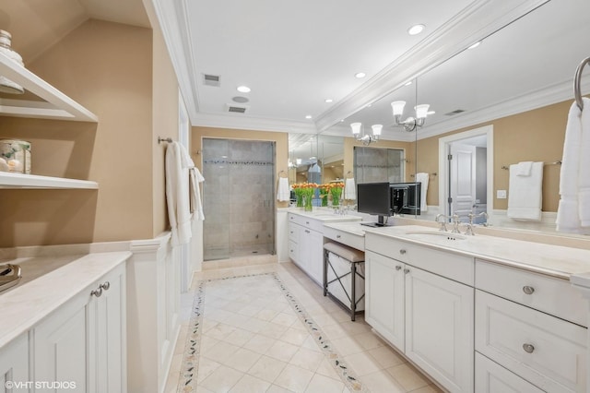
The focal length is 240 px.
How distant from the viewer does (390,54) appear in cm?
230

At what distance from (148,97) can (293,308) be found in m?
2.35

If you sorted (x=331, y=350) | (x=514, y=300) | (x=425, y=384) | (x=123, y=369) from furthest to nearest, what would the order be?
1. (x=331, y=350)
2. (x=425, y=384)
3. (x=123, y=369)
4. (x=514, y=300)

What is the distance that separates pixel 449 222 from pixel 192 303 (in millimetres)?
2780

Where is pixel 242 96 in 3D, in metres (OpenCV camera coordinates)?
(-0.71, -1.36, 3.32)

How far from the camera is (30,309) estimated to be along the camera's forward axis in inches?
29.4

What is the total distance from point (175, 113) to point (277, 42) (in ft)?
3.77

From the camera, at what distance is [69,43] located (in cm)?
136

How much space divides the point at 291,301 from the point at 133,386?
1.70 metres

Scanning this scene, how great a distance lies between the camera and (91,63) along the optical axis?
1.39m

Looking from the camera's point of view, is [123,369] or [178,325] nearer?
[123,369]

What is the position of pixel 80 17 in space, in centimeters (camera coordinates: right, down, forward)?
(-119, -99, 136)

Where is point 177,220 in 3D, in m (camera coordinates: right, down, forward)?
(-0.86, 0.17, 1.78)

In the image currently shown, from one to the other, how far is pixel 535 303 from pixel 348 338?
1.44 metres

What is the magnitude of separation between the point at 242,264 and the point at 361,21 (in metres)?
3.76

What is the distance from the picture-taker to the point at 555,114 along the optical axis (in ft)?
4.68

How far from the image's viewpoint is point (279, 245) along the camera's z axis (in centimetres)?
443

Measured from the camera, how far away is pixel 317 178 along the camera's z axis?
4.49 metres

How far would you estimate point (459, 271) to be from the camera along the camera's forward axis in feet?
4.43

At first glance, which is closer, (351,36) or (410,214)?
(351,36)

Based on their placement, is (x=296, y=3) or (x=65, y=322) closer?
(x=65, y=322)

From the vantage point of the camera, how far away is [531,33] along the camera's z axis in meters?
1.54

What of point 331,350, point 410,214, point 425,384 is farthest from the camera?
point 410,214
